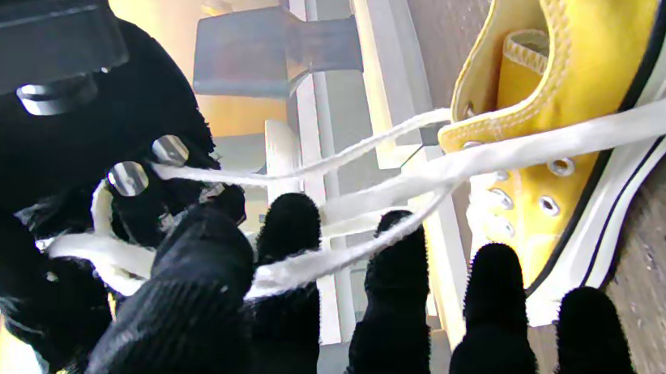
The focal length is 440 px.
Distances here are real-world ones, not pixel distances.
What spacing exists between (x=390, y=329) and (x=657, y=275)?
0.382ft

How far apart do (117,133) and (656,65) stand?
0.528 feet

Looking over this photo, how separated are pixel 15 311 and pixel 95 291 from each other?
2.5 cm

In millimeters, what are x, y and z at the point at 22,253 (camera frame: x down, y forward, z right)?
(21, 146, -95)

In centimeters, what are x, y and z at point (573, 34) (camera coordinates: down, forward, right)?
(-3.2, 8.8, 5.1)

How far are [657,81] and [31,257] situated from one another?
0.180 m

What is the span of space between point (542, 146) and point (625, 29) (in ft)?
0.096

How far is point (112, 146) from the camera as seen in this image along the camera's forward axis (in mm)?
162

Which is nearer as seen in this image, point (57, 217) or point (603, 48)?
point (603, 48)

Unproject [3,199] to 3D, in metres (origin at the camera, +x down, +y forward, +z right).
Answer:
(0.004, 0.148, -0.102)

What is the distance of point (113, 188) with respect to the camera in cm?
16.3

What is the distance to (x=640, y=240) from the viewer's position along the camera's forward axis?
0.157 metres

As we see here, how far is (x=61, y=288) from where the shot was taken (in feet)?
0.511

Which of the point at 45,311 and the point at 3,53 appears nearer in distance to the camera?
the point at 3,53

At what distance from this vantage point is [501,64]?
0.132 meters

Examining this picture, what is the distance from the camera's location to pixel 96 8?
96 mm

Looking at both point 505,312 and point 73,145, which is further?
point 73,145

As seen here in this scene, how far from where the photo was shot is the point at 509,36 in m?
0.125

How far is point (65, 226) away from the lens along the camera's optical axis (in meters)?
0.169

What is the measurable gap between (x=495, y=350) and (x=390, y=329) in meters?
0.025

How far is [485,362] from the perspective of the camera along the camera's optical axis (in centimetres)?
9.7
